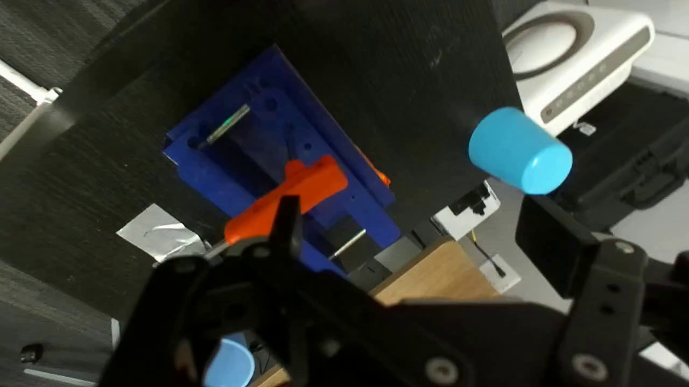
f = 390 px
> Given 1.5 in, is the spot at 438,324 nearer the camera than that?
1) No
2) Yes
1
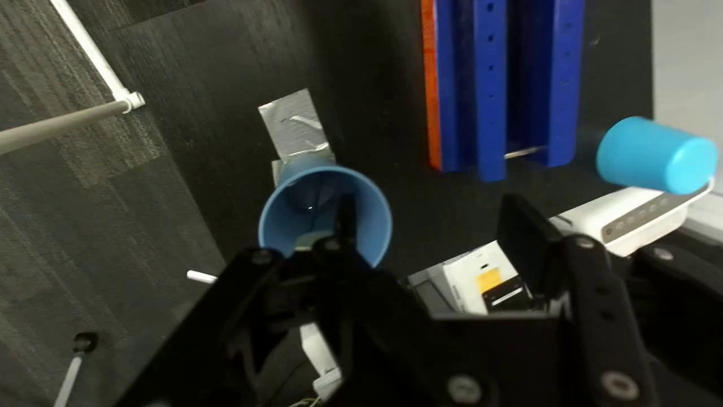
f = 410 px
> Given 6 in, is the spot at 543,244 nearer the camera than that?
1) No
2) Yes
2
